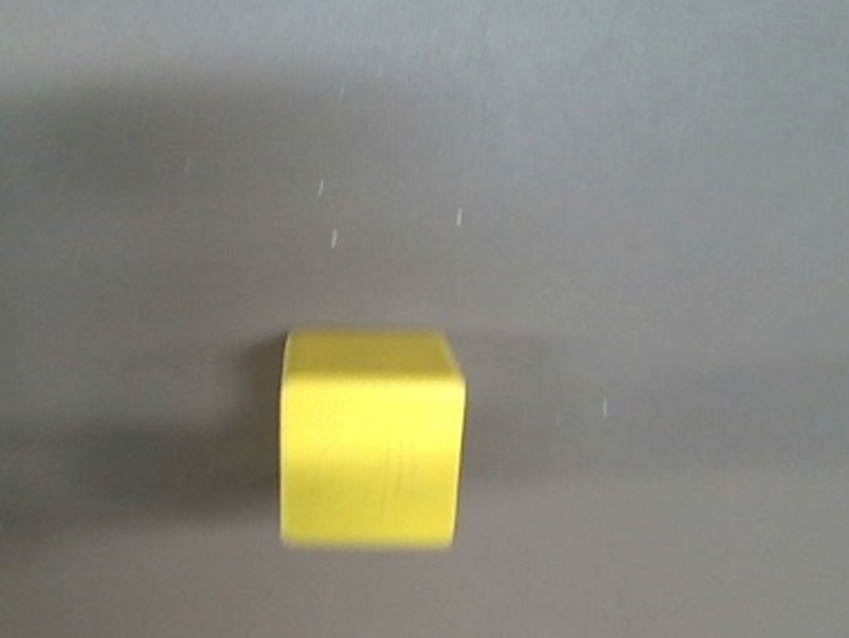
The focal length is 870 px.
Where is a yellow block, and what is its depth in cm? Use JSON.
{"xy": [373, 398], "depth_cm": 22.5}
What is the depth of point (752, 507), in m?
0.297
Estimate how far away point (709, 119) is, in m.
0.250
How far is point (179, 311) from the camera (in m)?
0.266
